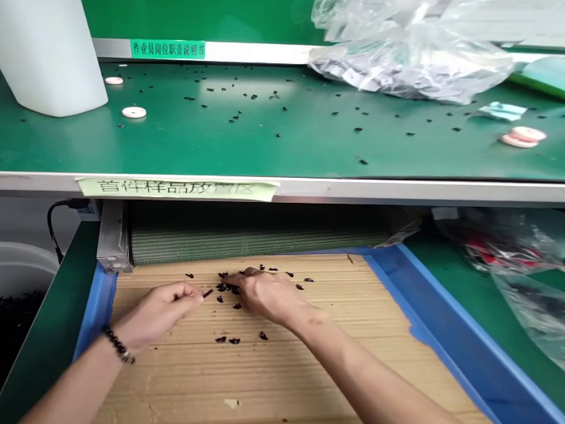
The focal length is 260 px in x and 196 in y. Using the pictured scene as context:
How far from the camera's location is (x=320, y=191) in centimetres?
16.3

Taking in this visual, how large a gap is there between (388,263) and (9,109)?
0.677m

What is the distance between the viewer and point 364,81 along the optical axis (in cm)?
31.4

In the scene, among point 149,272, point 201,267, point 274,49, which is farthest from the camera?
point 201,267

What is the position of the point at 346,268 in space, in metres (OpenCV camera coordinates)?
(0.115, 0.148, 0.605)

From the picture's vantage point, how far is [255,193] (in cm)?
15.2

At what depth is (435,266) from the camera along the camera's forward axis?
74.4 cm

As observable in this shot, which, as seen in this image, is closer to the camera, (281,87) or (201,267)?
(281,87)

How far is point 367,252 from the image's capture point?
25.67 inches

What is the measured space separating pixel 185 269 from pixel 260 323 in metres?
0.170

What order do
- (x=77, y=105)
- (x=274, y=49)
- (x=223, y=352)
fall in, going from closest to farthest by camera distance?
(x=77, y=105) < (x=274, y=49) < (x=223, y=352)

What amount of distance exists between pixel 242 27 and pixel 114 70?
2.081 ft

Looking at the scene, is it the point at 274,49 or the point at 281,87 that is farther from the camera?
the point at 274,49

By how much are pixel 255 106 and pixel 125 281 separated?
1.418 feet

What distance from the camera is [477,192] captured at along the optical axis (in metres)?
0.201

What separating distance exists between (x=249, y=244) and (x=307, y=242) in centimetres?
9.9

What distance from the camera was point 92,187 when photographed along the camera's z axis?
0.378ft

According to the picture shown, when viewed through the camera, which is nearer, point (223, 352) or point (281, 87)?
point (281, 87)

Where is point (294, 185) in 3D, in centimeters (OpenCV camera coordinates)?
(0.6, -2.0, 15.4)

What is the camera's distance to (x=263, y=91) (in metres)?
0.262

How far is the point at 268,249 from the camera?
0.434m

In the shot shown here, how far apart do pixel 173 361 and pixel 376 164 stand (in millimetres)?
426

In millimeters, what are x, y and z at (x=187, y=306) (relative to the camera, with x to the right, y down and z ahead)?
(-117, 161, 318)
